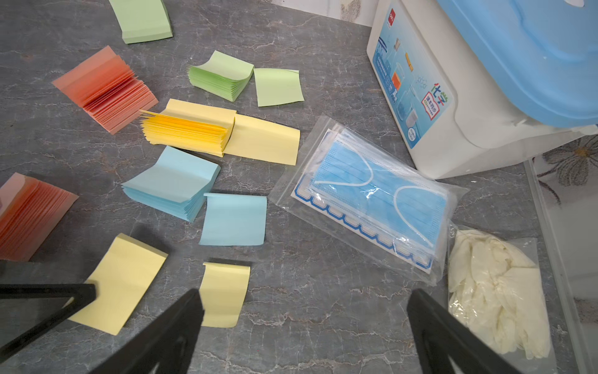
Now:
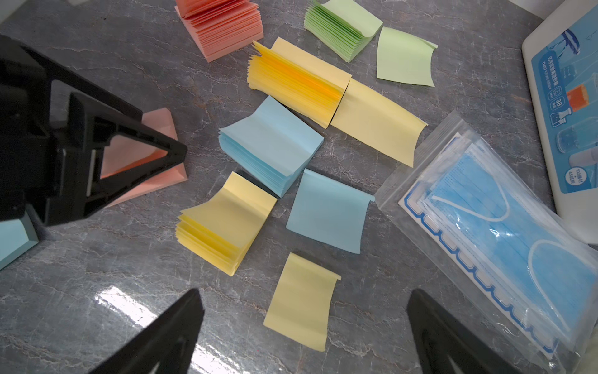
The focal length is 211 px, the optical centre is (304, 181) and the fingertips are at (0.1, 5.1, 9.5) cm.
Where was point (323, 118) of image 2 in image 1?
[216, 150]
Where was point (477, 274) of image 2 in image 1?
[362, 229]
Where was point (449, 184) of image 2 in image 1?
[326, 168]
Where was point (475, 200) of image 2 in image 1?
[347, 174]
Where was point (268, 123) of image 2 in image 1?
[168, 167]
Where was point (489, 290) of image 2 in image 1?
[374, 238]
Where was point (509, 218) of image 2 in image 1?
[374, 179]
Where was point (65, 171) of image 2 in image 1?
out of view
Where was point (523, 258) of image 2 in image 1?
[390, 204]
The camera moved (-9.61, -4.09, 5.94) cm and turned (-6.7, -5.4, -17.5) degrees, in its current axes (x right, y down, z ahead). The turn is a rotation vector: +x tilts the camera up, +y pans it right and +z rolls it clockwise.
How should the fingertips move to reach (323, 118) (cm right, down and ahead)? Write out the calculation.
Same point in image 1: (216, 150)
Lens distortion: small
With the camera's turn undone = (216, 150) rotated by (6.7, 5.4, 17.5) degrees = (253, 104)
Shift in x = 253 − 323 = -70 px
Pixels from centre = 253 − 304 = -51 px
Depth = (focal length × move right − pixels from centre × move ahead) / shift = (211 × (-9.61) − (-51) × 5.94) / (-70) = (-2027.71 − (-302.94)) / (-70) = -1724.77 / (-70) = 24.6 cm
Right of the camera ≈ 2.2 cm
Down from the camera ≈ -6.9 cm
Offset = (right, down, depth) − fingertips = (2.2, -6.9, 24.6) − (0.1, 5.1, 9.5) = (2.1, -12.0, 15.1) cm
Between the fingers? no
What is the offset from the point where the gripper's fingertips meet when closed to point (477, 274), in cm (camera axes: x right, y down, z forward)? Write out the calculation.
Same point in image 1: (362, 229)
Lens distortion: small
With the camera's turn undone = (362, 229) rotated by (6.7, 5.4, 17.5) degrees = (368, 223)
Shift in x = 368 − 477 = -109 px
Pixels from centre = 368 − 304 = 64 px
Depth = (focal length × move right − pixels from centre × move ahead) / shift = (211 × (-9.61) − 64 × 5.94) / (-109) = (-2027.71 − 380.16) / (-109) = -2407.87 / (-109) = 22.1 cm
Right of the camera ≈ 18.2 cm
Down from the camera ≈ 9.1 cm
Offset = (right, down, depth) − fingertips = (18.2, 9.1, 22.1) − (0.1, 5.1, 9.5) = (18.1, 4.0, 12.6) cm
Between the fingers? no
